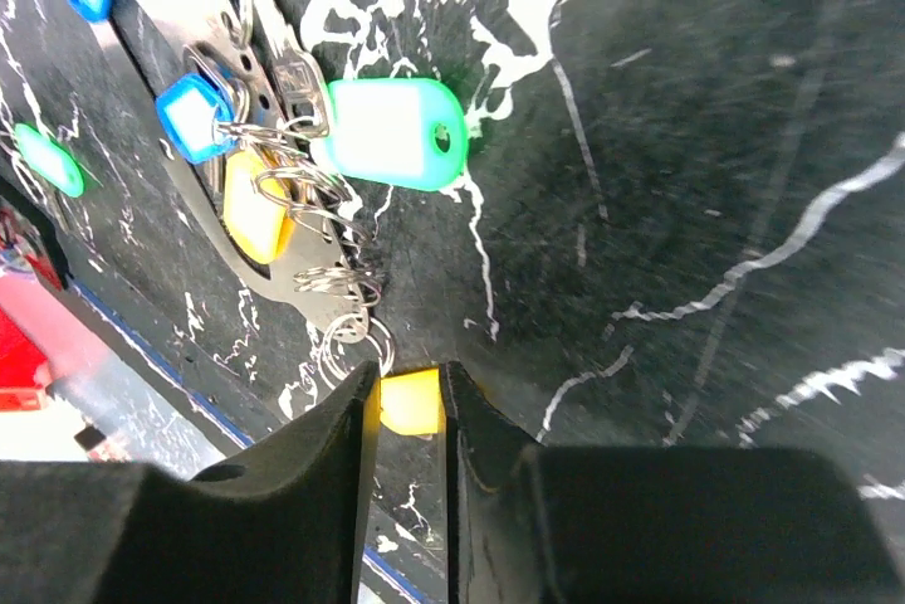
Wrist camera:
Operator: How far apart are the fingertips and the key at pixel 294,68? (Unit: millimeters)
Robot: Roughly 82 mm
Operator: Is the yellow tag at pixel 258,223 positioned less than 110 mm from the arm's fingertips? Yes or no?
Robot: Yes
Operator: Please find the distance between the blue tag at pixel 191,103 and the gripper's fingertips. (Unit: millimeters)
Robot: Roughly 97 mm
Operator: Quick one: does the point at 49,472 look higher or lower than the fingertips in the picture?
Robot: Lower
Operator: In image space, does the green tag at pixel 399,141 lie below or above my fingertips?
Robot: Above
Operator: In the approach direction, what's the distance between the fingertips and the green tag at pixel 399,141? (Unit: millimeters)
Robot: Roughly 20 mm
